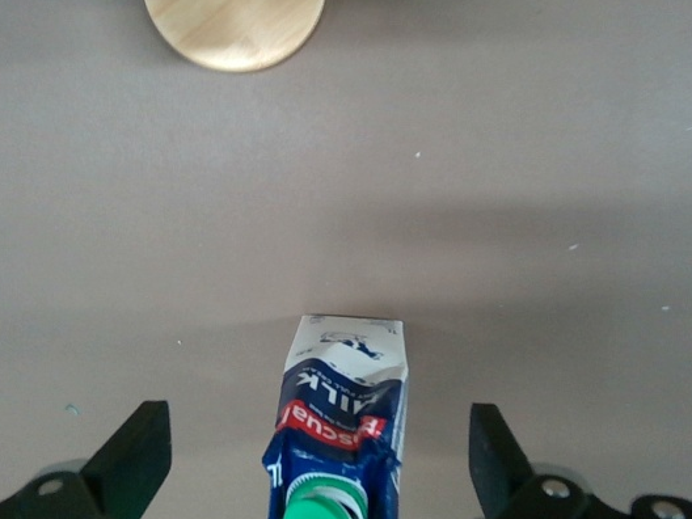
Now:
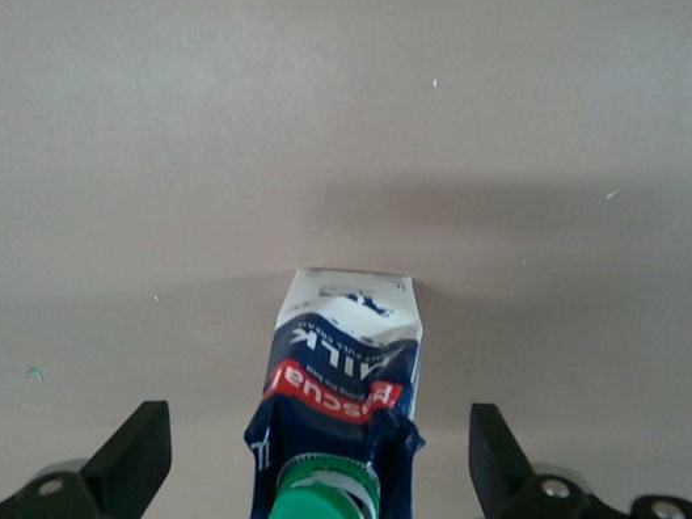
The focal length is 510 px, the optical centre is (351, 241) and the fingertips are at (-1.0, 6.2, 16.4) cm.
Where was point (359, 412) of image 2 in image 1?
[351, 440]
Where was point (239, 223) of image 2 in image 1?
[251, 276]
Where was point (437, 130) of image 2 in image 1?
[421, 192]
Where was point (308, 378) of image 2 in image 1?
[311, 414]
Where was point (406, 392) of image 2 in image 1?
[389, 424]
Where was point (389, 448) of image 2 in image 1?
[374, 469]
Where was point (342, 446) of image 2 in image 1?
[337, 468]
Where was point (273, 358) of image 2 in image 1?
[283, 397]
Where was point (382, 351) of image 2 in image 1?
[372, 390]
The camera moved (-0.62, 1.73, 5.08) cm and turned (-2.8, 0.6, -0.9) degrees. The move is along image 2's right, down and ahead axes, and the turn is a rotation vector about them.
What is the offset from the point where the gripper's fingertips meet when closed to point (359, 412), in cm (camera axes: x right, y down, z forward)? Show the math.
Match in image 1: (351, 440)
Lens distortion: small
With the camera's turn undone = (351, 440) rotated by (2.8, -0.6, 0.9) degrees = (343, 412)
Disparity in x = 343 − 359 = -16 px
Pixels from centre = 343 − 351 = -8 px
Depth = (focal length × move right − pixels from centre × move ahead) / disparity = (510 × (-0.62) − (-8) × 5.08) / (-16) = (-316.2 − (-40.64)) / (-16) = -275.56 / (-16) = 17.2 cm
Right of the camera = (x − centre x) × depth / focal length = (359 − 351) × 17.2 / 510 = 0.3 cm
Down from the camera = (y − centre y) × depth / focal length = (412 − 241) × 17.2 / 510 = 5.8 cm
From the fingertips = (right, down, depth) − fingertips = (0.3, 5.8, 17.2) − (-1.0, 6.2, 16.4) = (1.3, -0.4, 0.8) cm
Would the fingertips close on that exact spot? maybe
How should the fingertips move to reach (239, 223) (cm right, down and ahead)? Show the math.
Match in image 1: (251, 276)
Lens distortion: small
With the camera's turn undone = (251, 276) rotated by (2.8, -0.6, 0.9) degrees = (245, 249)
Disparity in y = 249 − 223 = 26 px
Pixels from centre = 249 − 241 = 8 px
Depth = (focal length × move down − pixels from centre × move ahead) / disparity = (510 × 1.73 − 8 × 5.08) / 26 = (882.3 − 40.64) / 26 = 841.66 / 26 = 32.4 cm
Right of the camera = (x − centre x) × depth / focal length = (239 − 351) × 32.4 / 510 = -7.1 cm
Down from the camera = (y − centre y) × depth / focal length = (223 − 241) × 32.4 / 510 = -1.1 cm
From the fingertips = (right, down, depth) − fingertips = (-7.1, -1.1, 32.4) − (-1.0, 6.2, 16.4) = (-6.1, -7.3, 16.0) cm
Would the fingertips close on that exact spot? no
